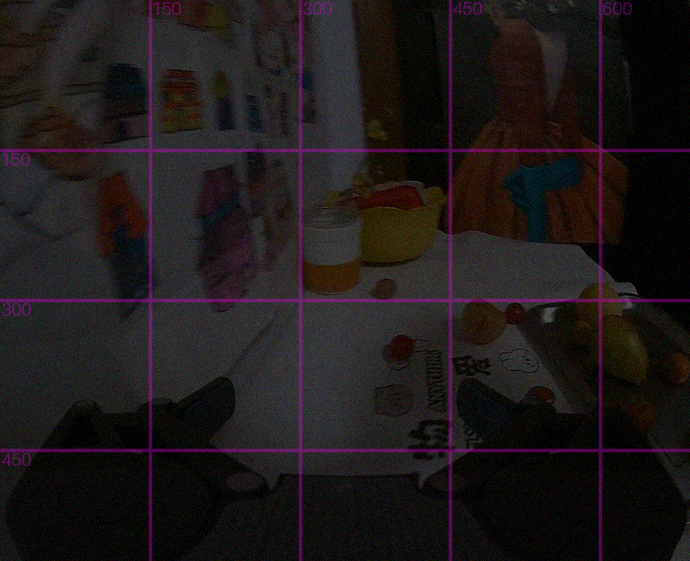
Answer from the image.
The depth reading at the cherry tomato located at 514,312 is 35.5 centimeters.
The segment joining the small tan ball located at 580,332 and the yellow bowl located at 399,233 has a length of 28.5 centimeters.
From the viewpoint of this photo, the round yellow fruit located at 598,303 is 29.2 centimeters away.
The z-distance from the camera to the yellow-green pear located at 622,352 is 23.1 centimeters.
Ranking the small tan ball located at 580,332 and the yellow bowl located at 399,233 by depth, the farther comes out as the yellow bowl.
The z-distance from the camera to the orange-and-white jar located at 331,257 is 44.0 centimeters.
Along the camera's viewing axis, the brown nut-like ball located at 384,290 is 43.5 centimeters out.
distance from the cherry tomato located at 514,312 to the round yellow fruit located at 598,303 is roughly 9.9 centimeters
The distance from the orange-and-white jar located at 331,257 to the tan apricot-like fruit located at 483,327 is 21.0 centimeters.
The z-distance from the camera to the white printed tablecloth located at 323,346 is 35.1 centimeters.
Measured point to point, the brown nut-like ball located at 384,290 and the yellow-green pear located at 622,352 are 28.7 centimeters apart.
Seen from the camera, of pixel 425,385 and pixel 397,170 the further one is pixel 397,170.
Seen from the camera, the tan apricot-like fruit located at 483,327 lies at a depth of 31.1 centimeters.
